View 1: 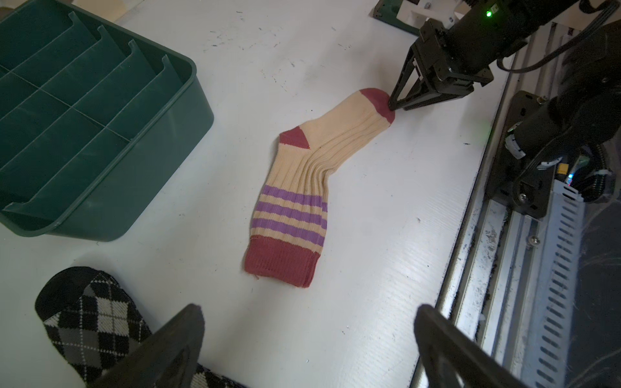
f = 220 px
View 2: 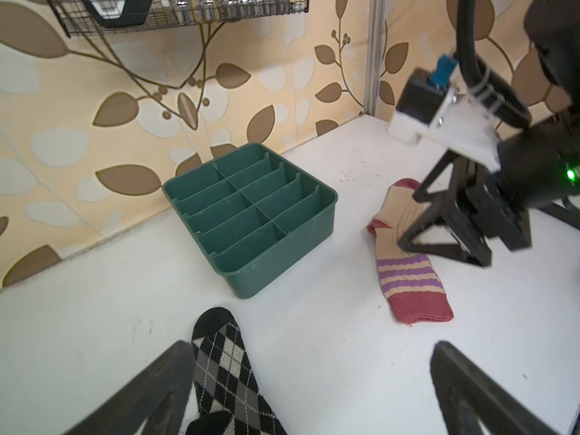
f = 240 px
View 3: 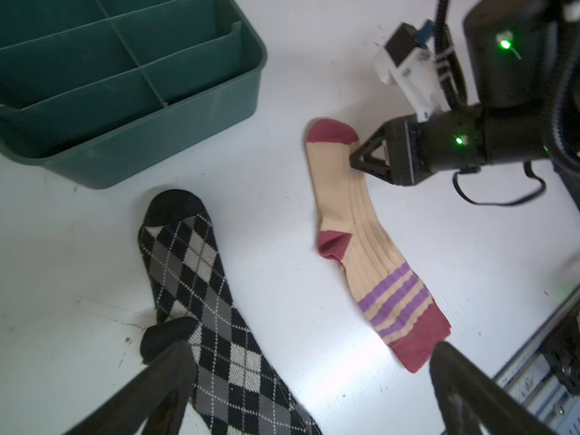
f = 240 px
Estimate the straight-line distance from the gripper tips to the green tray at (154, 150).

Approx. 10.4 in.

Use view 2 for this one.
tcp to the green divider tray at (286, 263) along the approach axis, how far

Approx. 11.0 in.

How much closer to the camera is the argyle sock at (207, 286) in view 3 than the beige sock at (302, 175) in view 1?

1.8 in.

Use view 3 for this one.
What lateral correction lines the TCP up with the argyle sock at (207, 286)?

Left by 4.4 in.

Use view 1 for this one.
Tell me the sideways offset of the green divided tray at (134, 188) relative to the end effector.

Left by 8.1 in.

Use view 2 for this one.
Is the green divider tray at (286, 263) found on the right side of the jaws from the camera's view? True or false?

False.

